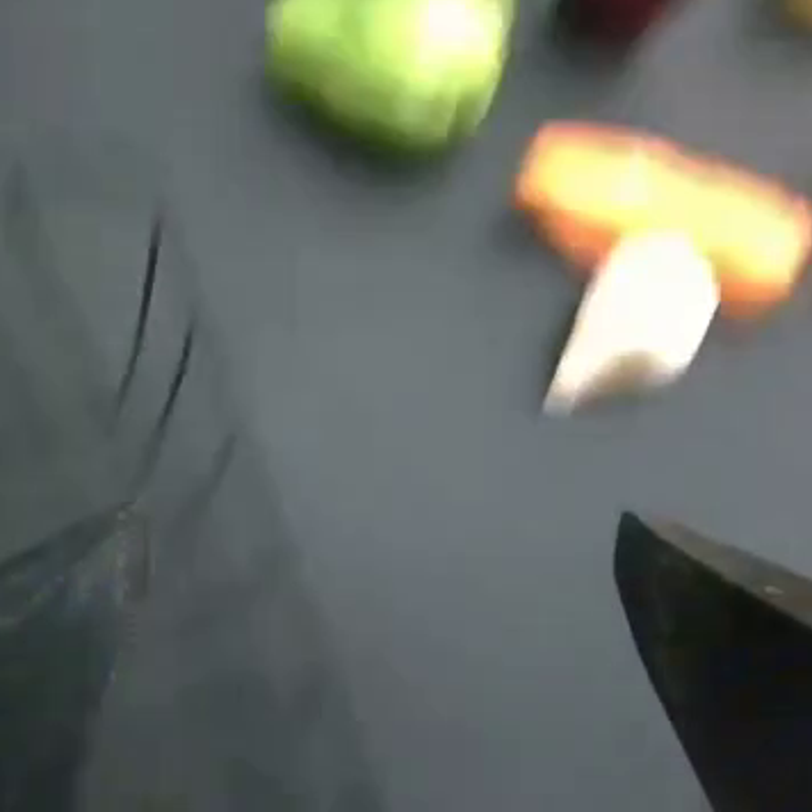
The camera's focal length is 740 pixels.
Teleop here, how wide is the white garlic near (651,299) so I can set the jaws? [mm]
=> 46 mm
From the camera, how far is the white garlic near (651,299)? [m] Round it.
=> 0.30 m
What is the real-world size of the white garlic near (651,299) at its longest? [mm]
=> 70 mm
